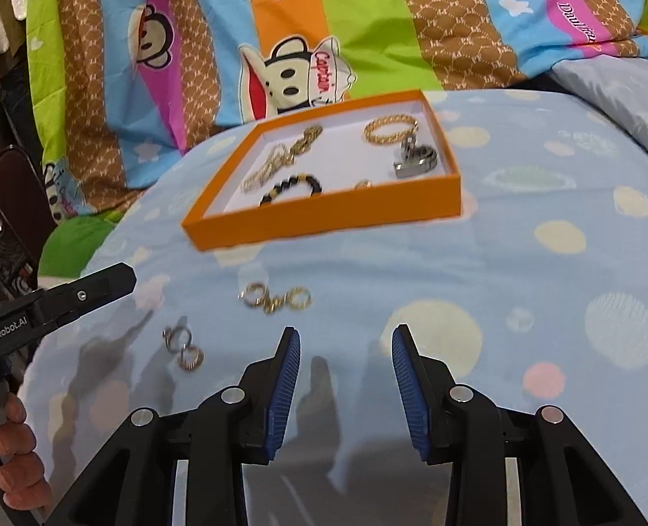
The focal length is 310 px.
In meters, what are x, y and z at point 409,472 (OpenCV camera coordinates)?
(0.032, 0.084, 0.100)

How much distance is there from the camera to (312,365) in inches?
5.92

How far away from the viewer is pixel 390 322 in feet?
0.502

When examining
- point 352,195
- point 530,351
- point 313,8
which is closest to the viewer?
point 530,351

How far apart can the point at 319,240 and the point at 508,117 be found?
25.7 centimetres

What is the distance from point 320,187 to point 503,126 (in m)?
0.201

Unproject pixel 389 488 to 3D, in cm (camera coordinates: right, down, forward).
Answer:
(2.4, 9.0, 9.8)

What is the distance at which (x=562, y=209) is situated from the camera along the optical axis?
0.533ft

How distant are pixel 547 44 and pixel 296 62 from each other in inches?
17.13

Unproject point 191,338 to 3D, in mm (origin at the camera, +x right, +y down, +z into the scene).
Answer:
(-88, 50, 190)

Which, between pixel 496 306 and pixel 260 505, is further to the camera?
pixel 496 306

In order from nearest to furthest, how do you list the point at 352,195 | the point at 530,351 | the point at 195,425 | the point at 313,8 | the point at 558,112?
the point at 195,425, the point at 530,351, the point at 352,195, the point at 558,112, the point at 313,8

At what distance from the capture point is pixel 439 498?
0.291ft

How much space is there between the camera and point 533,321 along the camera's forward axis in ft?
0.408

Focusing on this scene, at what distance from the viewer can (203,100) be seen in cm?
55.4

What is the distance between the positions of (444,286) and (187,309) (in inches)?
6.83

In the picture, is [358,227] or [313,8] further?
[313,8]

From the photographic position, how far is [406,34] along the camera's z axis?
1.348 ft

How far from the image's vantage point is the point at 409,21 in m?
0.391

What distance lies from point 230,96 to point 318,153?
0.347 meters

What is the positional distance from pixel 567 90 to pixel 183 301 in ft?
1.795

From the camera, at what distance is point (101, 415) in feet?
0.535

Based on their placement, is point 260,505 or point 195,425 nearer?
point 195,425
